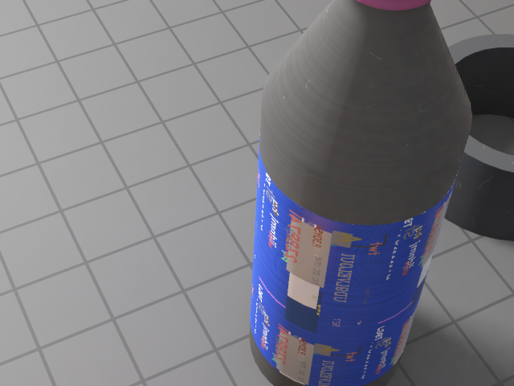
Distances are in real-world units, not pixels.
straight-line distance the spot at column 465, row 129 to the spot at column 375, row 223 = 1.6 in
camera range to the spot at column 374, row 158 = 10.8 in
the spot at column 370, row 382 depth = 15.0 in
